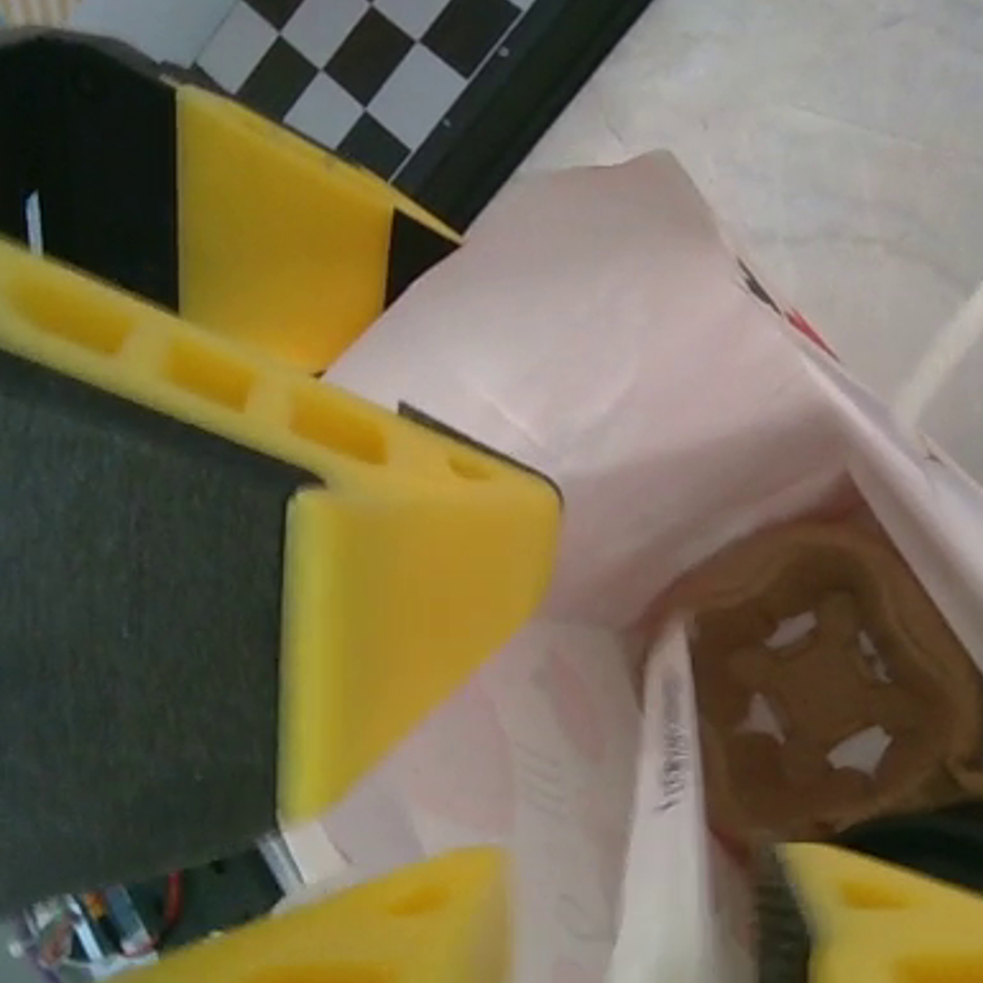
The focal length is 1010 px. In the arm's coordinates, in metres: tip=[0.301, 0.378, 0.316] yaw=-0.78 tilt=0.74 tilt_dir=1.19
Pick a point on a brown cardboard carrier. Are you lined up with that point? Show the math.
Brown cardboard carrier: pixel (810, 682)
Spot straight below the gripper: (908, 776)
Gap right in the image ≈ -0.037 m
Gap up in the image ≈ 0.034 m
Image right, in the arm's axes = (cos(yaw), sin(yaw)) = (cos(-0.78), sin(-0.78)) = (0.711, -0.703)
Image up, in the arm's axes = (-sin(yaw), cos(yaw)) = (0.703, 0.711)
Move = gap right × image right + gap up × image up = -0.037 × (0.711, -0.703) + 0.034 × (0.703, 0.711) = (-0.002, 0.050) m
New position = tip + move = (0.301, 0.378) + (-0.002, 0.050) = (0.299, 0.428) m
Length of the move = √((-0.002)² + 0.050²) = 0.050 m
Lined up (within 0.02 m)? 0.050 ≥ 0.02, so no
